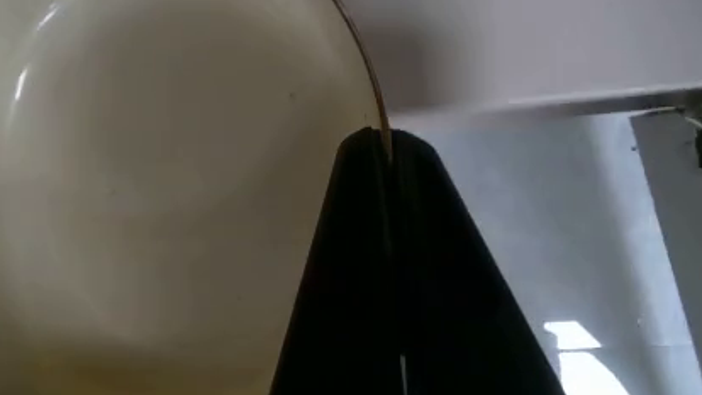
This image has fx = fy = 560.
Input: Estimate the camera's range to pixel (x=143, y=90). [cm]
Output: approx. 16.4 centimeters
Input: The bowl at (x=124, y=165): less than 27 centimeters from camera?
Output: yes
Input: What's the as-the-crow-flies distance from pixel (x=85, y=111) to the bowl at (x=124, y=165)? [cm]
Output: approx. 2.0 centimeters
